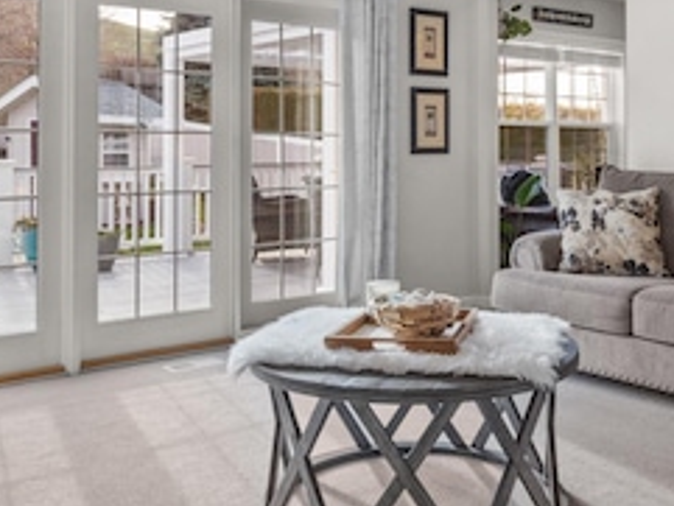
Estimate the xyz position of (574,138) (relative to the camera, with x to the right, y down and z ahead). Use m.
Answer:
(1.88, -0.91, 6.96)

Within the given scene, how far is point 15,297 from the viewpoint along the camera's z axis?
4293 millimetres

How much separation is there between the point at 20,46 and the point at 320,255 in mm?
2046

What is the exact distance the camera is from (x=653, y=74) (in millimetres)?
4721

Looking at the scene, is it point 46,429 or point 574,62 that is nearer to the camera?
point 46,429

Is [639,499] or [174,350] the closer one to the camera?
[639,499]

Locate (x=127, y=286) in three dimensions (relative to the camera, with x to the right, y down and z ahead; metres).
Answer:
(-1.04, 0.15, 4.60)

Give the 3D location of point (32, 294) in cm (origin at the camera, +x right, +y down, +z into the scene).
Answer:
(-141, 18, 433)

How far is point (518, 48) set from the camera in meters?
6.49

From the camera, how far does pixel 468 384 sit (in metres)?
2.28

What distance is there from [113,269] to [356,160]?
4.88ft

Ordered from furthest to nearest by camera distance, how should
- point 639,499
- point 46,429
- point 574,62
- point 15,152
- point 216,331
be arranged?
point 574,62
point 216,331
point 15,152
point 46,429
point 639,499

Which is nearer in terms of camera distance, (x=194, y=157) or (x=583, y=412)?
(x=583, y=412)

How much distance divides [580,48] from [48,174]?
430cm

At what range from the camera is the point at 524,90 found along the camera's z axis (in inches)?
261

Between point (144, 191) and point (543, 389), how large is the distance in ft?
9.07

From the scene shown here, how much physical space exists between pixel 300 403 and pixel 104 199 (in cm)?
147

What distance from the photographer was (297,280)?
5265 millimetres

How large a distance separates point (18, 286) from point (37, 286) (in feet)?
0.28

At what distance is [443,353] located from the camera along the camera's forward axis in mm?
2443

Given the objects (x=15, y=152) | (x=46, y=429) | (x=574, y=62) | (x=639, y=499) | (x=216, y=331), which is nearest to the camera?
(x=639, y=499)

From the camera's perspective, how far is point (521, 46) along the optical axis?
649 cm

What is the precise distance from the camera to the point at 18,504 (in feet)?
9.42
